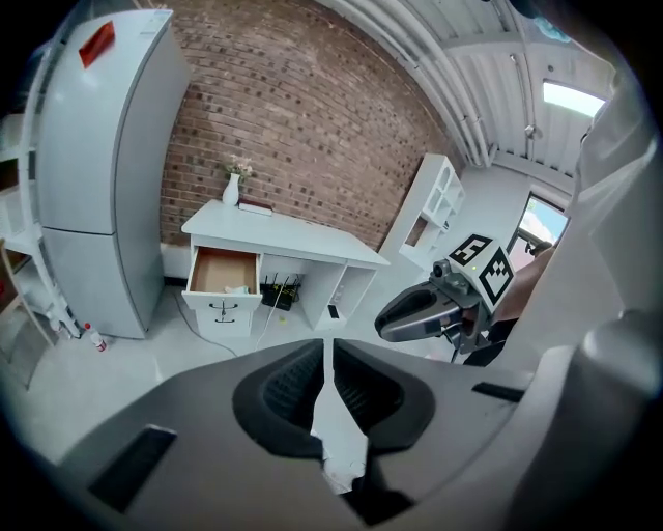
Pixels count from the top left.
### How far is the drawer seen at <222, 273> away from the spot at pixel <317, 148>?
They're about 1.22 metres apart.

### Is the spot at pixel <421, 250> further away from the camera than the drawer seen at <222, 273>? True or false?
true

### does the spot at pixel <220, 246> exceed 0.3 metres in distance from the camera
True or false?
true

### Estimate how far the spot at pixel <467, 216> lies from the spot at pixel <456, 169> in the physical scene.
~0.91 metres

